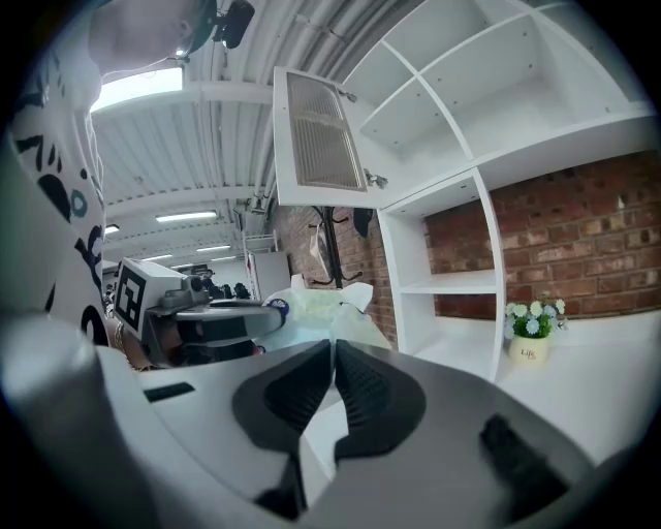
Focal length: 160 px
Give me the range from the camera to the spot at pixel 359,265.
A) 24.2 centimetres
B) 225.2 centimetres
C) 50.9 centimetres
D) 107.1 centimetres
D
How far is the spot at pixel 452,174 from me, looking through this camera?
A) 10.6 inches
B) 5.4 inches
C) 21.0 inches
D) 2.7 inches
A
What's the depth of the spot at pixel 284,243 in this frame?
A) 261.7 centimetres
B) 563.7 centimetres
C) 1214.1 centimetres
A
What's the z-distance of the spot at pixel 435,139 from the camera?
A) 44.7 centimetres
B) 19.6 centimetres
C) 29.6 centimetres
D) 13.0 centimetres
A
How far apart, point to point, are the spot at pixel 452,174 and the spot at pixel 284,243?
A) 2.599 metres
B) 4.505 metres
A
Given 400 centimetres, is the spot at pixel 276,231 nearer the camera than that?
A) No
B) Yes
B
